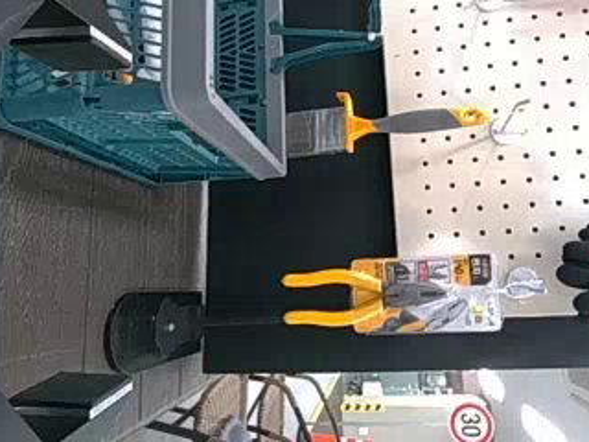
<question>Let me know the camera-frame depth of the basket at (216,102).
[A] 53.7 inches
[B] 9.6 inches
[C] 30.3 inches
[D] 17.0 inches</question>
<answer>B</answer>
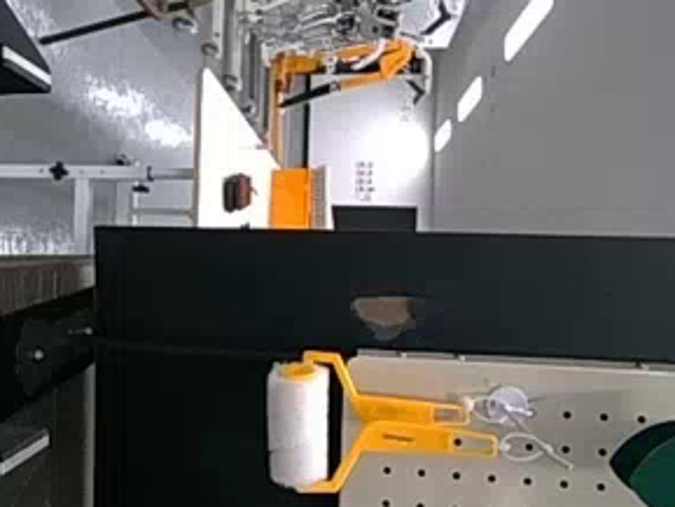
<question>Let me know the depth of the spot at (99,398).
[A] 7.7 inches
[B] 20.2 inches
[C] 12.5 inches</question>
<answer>B</answer>
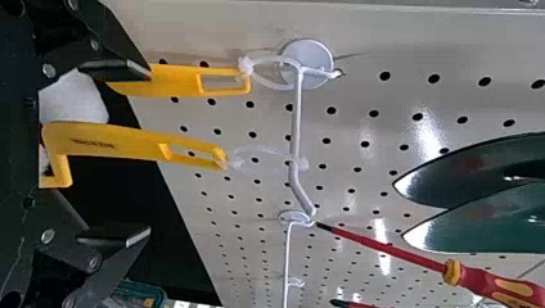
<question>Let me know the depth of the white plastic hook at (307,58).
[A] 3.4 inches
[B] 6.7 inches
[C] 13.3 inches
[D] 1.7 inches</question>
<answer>B</answer>
